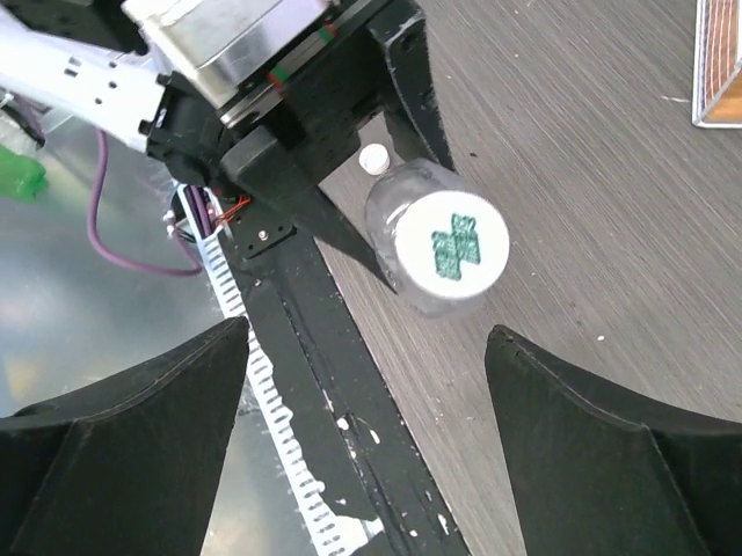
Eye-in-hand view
First claim: the white bottle cap near (452,240) is nearer the camera than the small white cap near (375,161). Second claim: the small white cap near (375,161) is nearer the camera than the white bottle cap near (452,240). Which is false, the first claim or the second claim?
(A) the first claim
(B) the second claim
B
If they were matching objects, which would take up fewer pixels in this wrist-camera shot, the white bottle cap near (452,240) or the small white cap near (375,161)?
(A) the small white cap
(B) the white bottle cap
A
